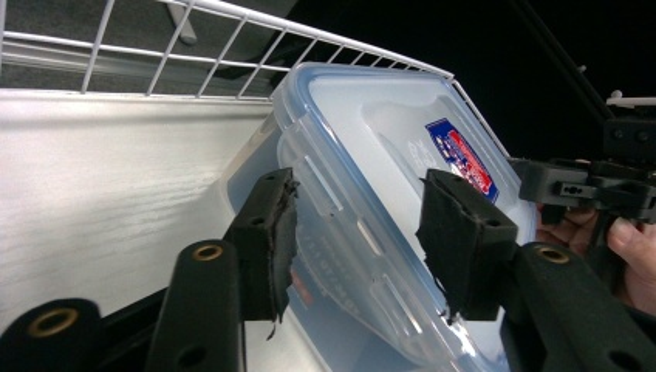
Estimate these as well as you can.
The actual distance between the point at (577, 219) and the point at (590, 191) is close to 2.6 in.
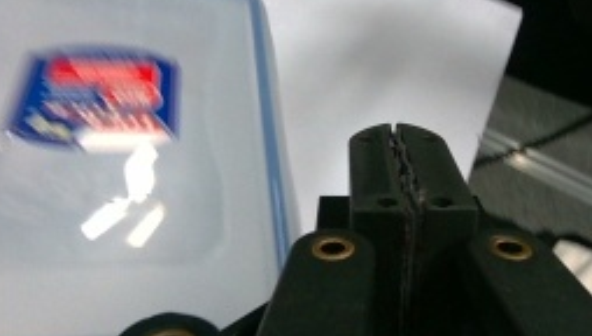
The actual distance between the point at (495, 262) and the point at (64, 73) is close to 6.8 in.
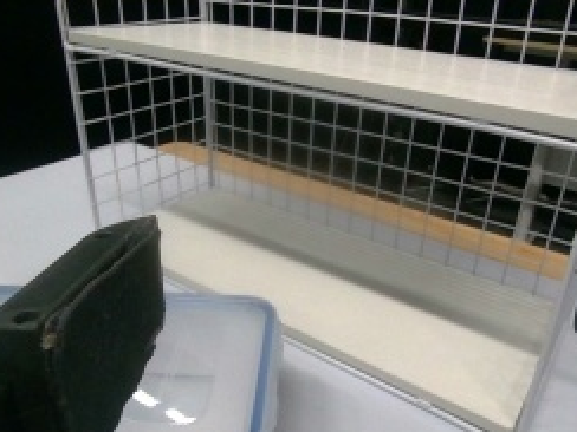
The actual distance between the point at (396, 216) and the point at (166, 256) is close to 9.8 in.
